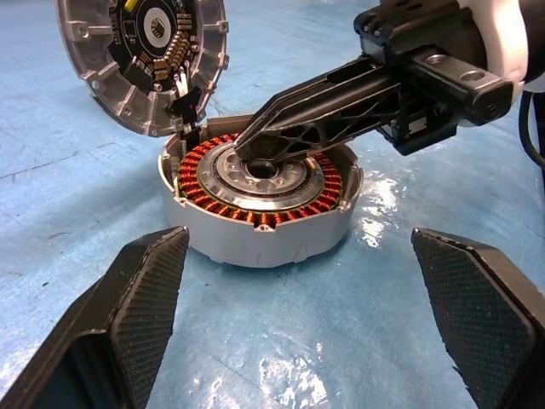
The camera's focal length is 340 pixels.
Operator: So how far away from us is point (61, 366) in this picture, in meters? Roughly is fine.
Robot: 0.05
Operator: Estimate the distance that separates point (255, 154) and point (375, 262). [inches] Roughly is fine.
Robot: 3
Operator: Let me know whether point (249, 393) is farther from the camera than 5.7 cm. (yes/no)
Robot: yes
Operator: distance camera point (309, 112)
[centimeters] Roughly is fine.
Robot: 14
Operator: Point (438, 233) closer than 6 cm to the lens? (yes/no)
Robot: no
